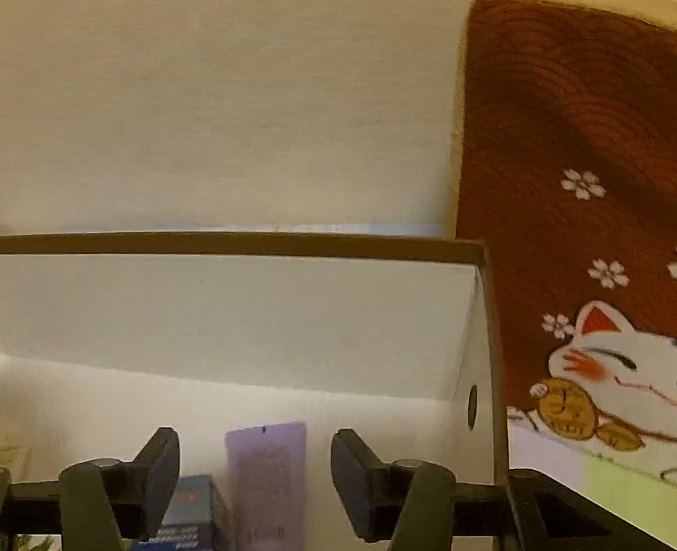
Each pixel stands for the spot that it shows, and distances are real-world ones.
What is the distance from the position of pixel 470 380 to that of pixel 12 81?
0.403 metres

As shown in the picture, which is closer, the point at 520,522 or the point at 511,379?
the point at 520,522

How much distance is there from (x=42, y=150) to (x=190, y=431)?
286mm

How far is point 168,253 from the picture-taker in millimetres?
240

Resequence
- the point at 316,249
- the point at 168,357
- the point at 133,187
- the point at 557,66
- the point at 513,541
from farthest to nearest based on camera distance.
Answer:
the point at 133,187
the point at 168,357
the point at 316,249
the point at 557,66
the point at 513,541

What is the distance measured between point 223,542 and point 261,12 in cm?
32.0

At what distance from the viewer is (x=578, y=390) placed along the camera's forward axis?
24.0cm

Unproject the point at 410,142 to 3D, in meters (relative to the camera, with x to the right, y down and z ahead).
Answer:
(0.055, -0.099, 0.380)

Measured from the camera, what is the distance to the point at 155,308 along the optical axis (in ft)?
0.876

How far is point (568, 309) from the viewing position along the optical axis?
0.718 ft

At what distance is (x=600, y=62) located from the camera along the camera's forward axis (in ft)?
0.492

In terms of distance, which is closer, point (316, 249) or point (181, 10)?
point (316, 249)

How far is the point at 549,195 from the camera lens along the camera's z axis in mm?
194

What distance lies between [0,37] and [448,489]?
43.6cm

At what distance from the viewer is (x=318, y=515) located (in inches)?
9.63

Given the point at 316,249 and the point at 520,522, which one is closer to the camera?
the point at 520,522

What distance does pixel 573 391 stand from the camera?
24.1 centimetres

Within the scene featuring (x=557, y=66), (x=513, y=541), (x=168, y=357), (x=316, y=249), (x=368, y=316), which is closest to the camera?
(x=513, y=541)

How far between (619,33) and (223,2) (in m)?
0.265

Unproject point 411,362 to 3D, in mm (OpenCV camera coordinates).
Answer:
(39, 45, 272)

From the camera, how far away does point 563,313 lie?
221mm

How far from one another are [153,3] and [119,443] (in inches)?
11.65

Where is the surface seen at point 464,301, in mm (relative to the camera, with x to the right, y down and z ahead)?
(58, 11, 236)
